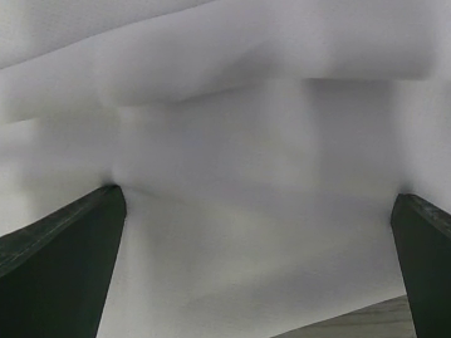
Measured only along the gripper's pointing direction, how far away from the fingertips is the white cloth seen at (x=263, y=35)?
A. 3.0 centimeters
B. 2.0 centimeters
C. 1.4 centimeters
A.
